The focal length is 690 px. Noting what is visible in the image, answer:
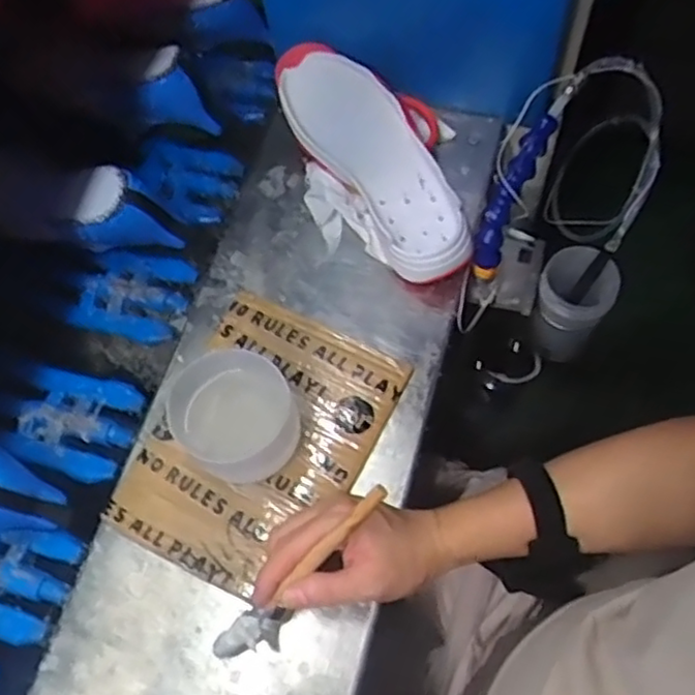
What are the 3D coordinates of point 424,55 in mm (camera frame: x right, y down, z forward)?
(90, -340, 809)

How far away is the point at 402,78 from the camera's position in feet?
2.888

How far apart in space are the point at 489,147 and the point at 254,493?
441 millimetres

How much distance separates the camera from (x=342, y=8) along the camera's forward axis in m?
0.764

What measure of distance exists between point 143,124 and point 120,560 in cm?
47.7

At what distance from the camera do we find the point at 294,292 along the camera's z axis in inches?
26.16

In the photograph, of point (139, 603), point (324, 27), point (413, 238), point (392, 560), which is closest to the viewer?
point (392, 560)

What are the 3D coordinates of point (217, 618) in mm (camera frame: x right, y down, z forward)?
(-101, 211, 540)

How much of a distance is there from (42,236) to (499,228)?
45.1cm

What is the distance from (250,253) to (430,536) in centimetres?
33.7

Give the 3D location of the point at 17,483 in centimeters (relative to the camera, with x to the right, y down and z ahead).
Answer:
(-27.1, 11.2, 57.1)

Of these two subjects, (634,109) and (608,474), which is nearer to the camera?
(608,474)

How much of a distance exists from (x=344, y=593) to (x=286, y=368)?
0.214m

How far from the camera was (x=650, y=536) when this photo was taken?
49.6 centimetres

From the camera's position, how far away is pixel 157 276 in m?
0.728

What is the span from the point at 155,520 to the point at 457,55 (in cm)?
61.7

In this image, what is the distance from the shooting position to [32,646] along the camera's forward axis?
1.926 ft

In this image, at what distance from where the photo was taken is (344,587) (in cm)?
47.1

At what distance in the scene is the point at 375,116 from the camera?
68.6cm

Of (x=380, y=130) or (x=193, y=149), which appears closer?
(x=380, y=130)

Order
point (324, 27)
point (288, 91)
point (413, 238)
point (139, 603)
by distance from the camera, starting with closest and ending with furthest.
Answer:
point (139, 603), point (413, 238), point (288, 91), point (324, 27)

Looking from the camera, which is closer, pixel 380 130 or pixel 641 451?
pixel 641 451

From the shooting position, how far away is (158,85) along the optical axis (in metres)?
0.724
